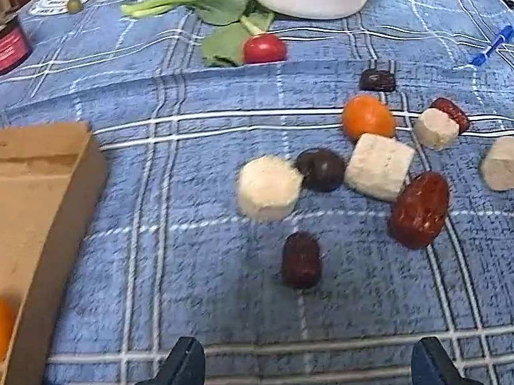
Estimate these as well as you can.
Which side of the image should the wrinkled red date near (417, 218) move toward to become horizontally centred?
(A) right (B) left
(B)
Assess: is the wrinkled red date narrow enough for a finger spread of 0.016 m?
(A) Yes (B) No
(B)
